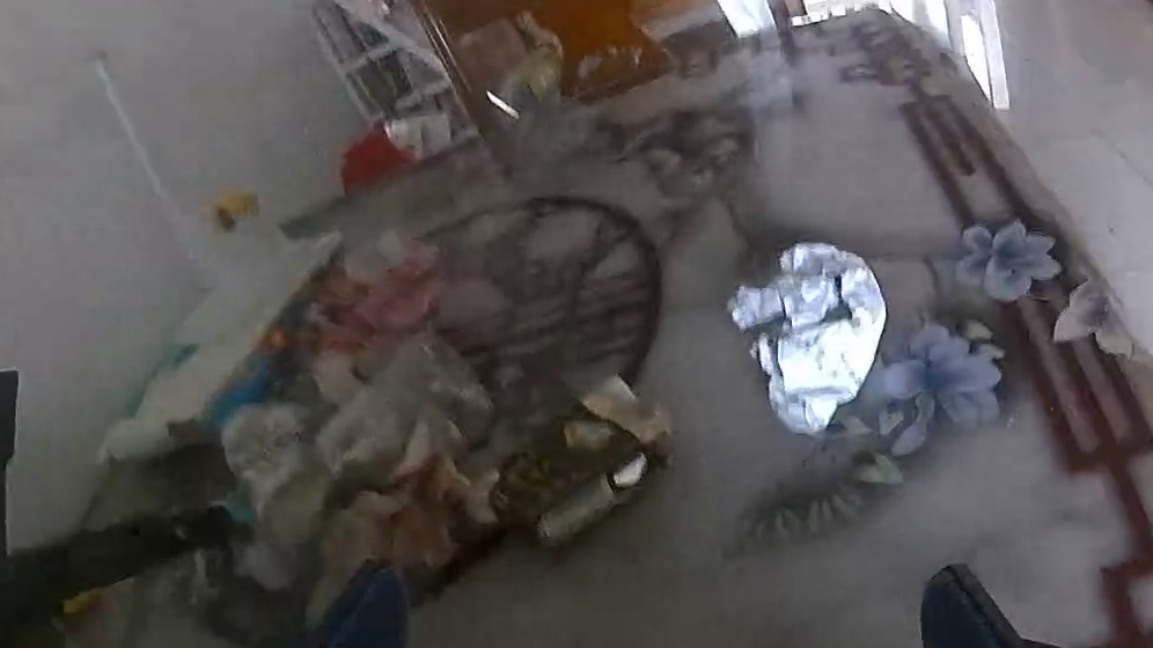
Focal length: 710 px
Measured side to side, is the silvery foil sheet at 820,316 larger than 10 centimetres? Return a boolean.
false
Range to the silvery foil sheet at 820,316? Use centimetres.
That's 29.2 centimetres.
